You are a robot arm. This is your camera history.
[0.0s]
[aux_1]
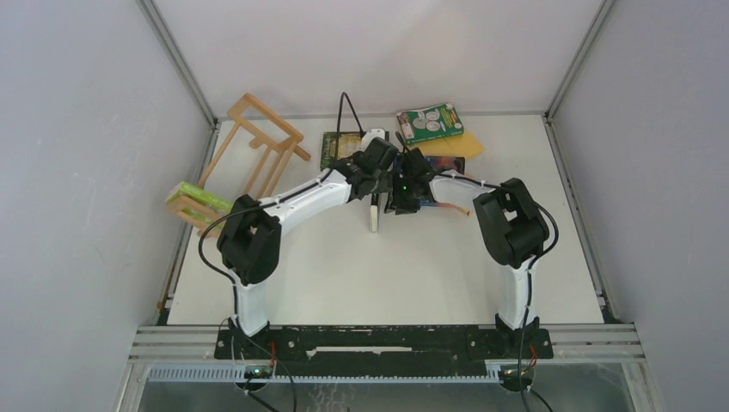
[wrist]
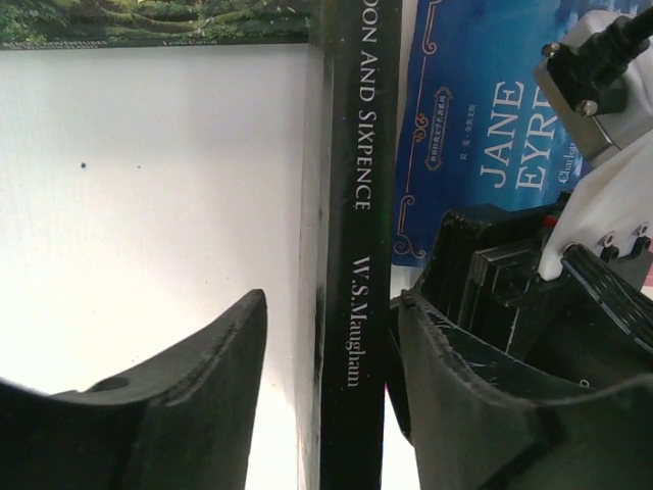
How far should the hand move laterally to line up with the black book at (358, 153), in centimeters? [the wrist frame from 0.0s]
right 0.7cm
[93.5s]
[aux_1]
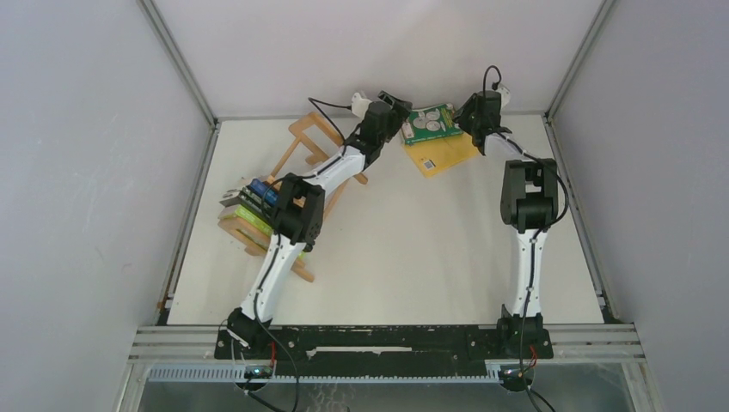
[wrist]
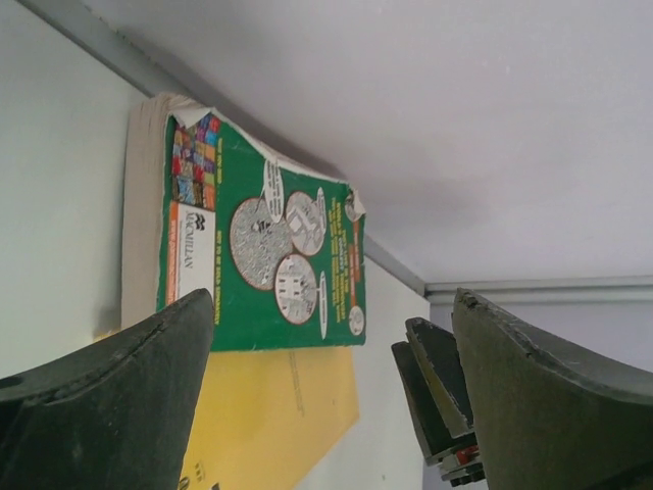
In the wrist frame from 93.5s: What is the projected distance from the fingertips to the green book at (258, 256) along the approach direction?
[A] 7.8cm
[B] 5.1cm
[A] 7.8cm
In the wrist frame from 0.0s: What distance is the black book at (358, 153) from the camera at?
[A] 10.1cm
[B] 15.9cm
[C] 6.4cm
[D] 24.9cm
[A] 10.1cm
